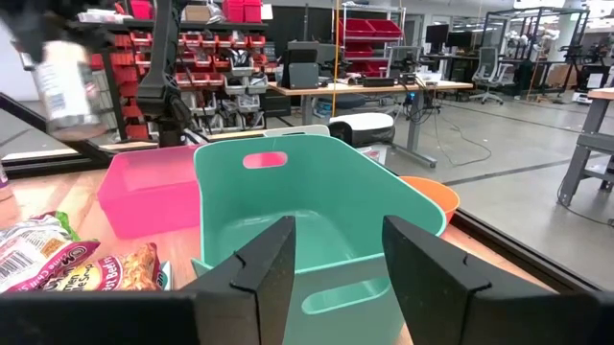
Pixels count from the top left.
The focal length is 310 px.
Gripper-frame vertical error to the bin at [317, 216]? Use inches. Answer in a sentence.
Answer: Shift 6.2 in down.
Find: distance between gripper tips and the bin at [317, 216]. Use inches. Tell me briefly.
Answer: approx 13.4 in
